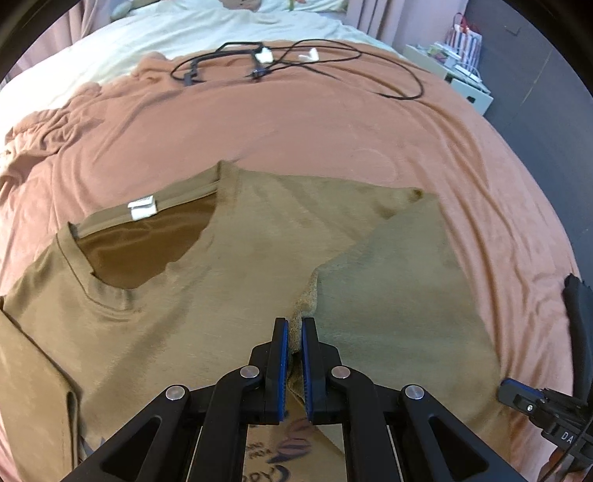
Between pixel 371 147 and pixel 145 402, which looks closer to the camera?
pixel 145 402

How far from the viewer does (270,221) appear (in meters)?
0.183

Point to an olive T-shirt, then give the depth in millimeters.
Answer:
(197, 315), 143 millimeters

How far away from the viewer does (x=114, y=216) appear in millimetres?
172

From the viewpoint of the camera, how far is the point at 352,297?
131 mm

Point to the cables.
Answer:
(290, 62)

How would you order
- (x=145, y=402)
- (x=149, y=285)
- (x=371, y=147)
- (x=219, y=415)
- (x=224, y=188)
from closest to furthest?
(x=219, y=415)
(x=145, y=402)
(x=149, y=285)
(x=224, y=188)
(x=371, y=147)

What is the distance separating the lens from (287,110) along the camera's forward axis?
0.242 meters

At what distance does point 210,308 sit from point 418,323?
135mm

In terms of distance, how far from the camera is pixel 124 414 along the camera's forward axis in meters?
0.099

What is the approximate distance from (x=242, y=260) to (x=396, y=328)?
11.2cm

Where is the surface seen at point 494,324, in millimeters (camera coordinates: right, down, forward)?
(189, 73, 159)

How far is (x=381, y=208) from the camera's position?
0.200 meters

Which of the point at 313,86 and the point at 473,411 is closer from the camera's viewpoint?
the point at 473,411

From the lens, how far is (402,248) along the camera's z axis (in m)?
0.153

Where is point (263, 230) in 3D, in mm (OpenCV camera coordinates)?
(-25, -8, 178)

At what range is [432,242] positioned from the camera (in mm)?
161

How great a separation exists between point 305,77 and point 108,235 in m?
0.300

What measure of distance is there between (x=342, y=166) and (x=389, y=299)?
0.136m
